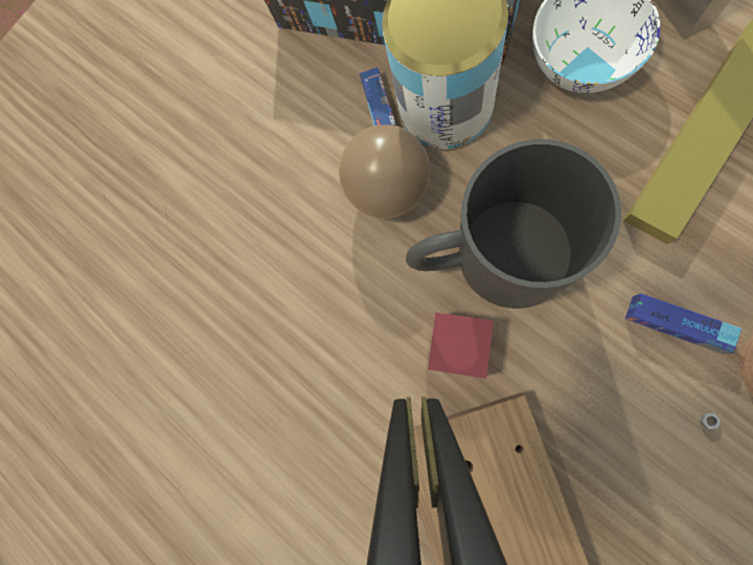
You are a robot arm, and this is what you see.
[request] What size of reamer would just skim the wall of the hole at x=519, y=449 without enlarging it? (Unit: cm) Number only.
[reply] 0.6
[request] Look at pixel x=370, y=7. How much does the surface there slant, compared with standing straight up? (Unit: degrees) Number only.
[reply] 0
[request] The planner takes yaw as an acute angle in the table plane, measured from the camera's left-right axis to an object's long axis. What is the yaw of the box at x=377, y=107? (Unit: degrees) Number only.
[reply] 75
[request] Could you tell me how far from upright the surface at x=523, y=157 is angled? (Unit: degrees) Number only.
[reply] 0
